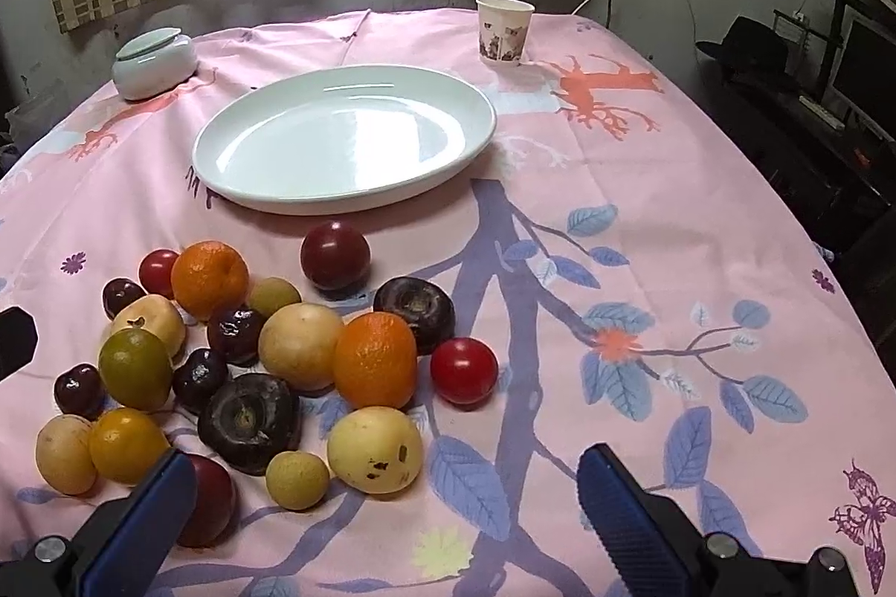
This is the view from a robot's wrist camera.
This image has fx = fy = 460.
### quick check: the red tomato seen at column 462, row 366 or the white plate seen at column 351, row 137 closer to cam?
red tomato

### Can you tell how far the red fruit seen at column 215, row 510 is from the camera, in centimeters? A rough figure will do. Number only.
16

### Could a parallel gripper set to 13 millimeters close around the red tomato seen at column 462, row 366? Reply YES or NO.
NO

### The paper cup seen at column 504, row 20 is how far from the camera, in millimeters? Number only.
446

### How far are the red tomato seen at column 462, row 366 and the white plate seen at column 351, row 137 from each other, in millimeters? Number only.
263

